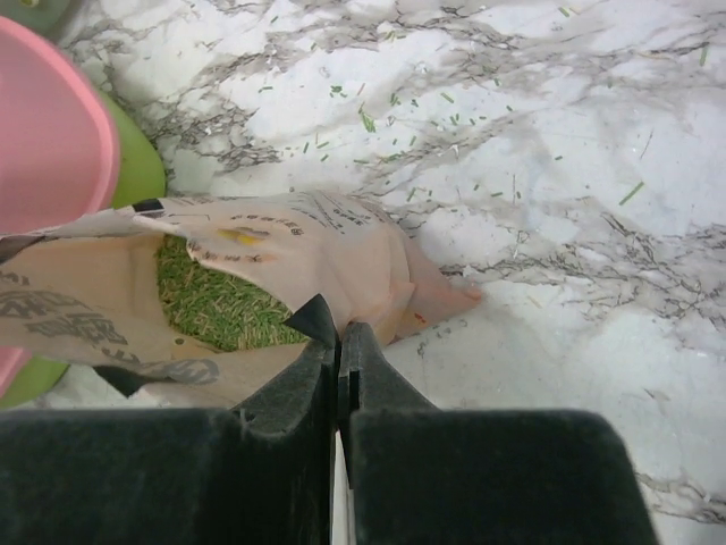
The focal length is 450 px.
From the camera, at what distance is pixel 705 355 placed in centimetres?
25.9

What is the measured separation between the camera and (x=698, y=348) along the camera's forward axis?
26.0 cm

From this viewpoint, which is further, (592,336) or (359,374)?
(592,336)

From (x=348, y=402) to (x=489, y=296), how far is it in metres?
0.242

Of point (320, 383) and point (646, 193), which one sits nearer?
point (320, 383)

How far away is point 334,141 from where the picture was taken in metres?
0.367

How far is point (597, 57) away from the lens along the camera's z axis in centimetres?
29.4

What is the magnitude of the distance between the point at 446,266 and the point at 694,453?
18.5cm

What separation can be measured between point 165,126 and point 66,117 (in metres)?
0.113

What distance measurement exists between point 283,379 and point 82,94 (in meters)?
0.383

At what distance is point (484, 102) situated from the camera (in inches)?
12.65

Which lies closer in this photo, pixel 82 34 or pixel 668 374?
pixel 668 374

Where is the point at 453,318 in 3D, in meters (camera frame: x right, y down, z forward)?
(0.062, 0.031, 0.317)

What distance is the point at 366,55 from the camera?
362mm

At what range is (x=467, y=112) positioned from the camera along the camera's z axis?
326 mm

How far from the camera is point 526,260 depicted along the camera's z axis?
11.88 inches

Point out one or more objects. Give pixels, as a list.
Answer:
- clean litter (210, 301)

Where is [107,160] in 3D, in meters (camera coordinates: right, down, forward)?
(-0.202, -0.089, 0.347)
